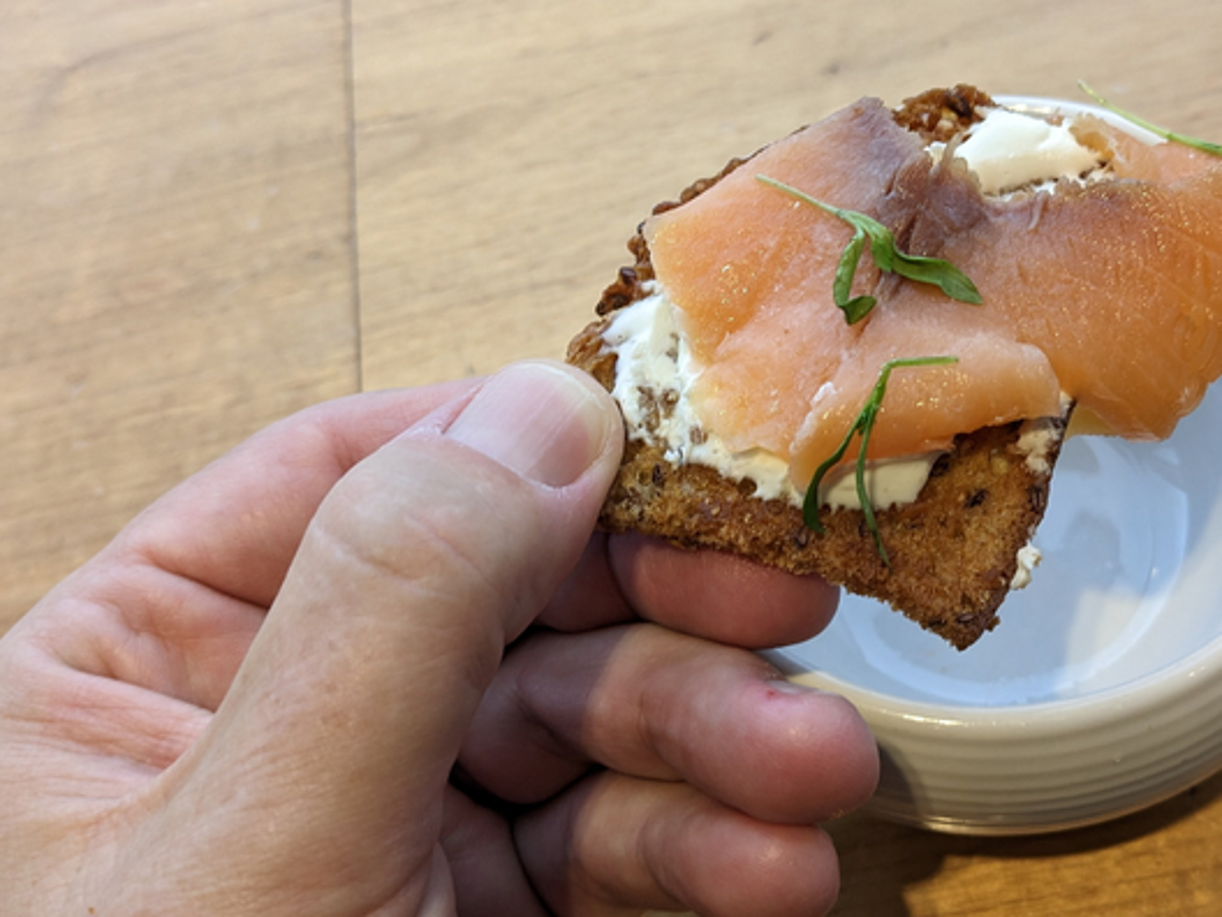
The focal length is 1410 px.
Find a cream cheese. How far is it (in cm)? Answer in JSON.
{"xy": [887, 478], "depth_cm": 17.1}
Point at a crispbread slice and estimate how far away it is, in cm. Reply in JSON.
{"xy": [917, 536], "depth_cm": 17.2}
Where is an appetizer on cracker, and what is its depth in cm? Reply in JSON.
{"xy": [924, 336], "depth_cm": 16.6}
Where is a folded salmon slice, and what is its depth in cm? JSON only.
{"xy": [1033, 272], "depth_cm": 17.2}
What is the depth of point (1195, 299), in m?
0.173
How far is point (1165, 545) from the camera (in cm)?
21.8
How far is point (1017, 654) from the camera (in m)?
0.211
